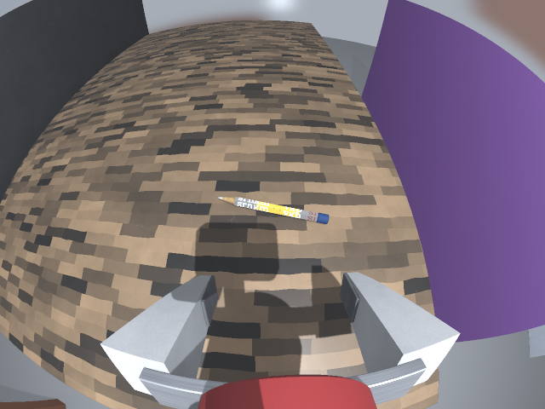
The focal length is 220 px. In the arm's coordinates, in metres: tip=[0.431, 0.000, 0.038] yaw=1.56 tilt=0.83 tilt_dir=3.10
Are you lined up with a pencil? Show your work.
Pencil: pixel (278, 209)
Spot straight below the gripper: (274, 300)
Gap right in the image ≈ 0.004 m
Gap up in the image ≈ 0.087 m
Image right, in the arm's axes = (cos(yaw), sin(yaw)) = (cos(1.56), sin(1.56)) = (0.011, 1.000)
Image up, in the arm's axes = (-sin(yaw), cos(yaw)) = (-1.000, 0.011)
Move = gap right * image right + gap up * image up = 0.004 * (0.011, 1.000) + 0.087 * (-1.000, 0.011) = (-0.087, 0.005) m
Goal = tip + move = (0.431, 0.000) + (-0.087, 0.005) = (0.344, 0.005) m
Distance to move = sqrt((-0.087)^2 + 0.005^2) = 0.087 m
Lined up (within 0.02 m)? 0.087 >= 0.02, so no
